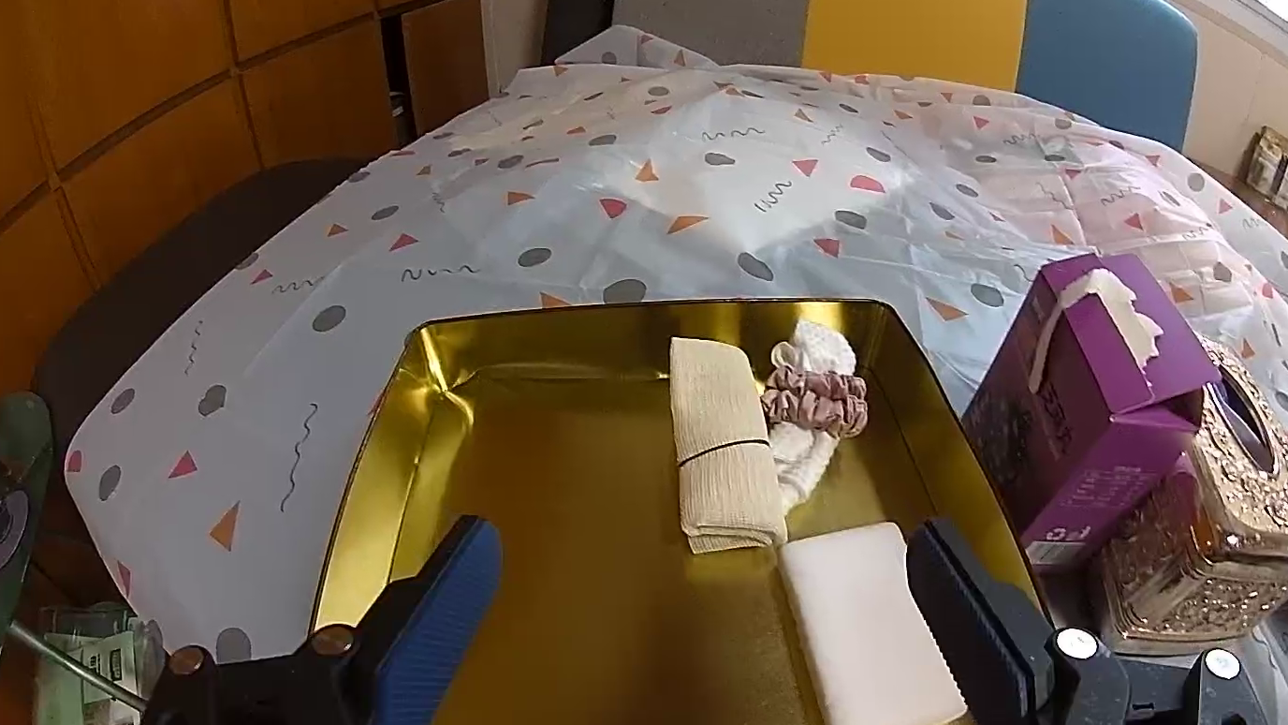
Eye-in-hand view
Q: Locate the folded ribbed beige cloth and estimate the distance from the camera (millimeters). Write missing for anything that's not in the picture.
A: (722, 456), 253mm
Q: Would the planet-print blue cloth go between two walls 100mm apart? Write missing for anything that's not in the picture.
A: missing
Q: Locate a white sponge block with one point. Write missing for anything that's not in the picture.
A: (867, 643)
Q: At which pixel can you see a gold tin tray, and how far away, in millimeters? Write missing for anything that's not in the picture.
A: (380, 456), 243mm
